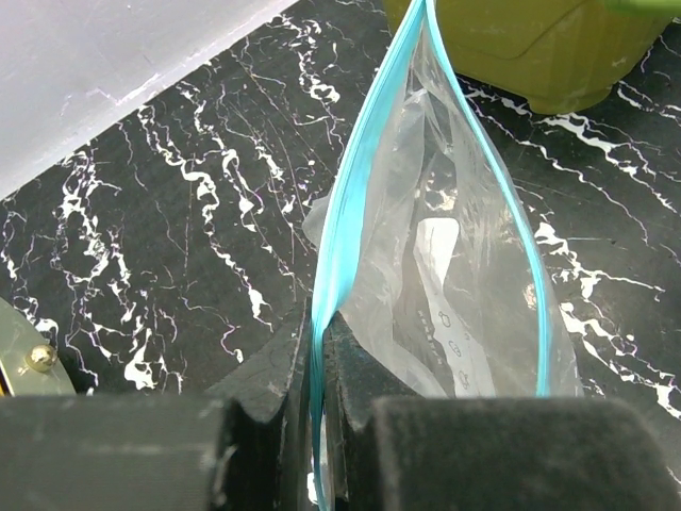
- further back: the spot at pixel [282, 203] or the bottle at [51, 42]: not in this picture
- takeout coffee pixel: no takeout coffee in view
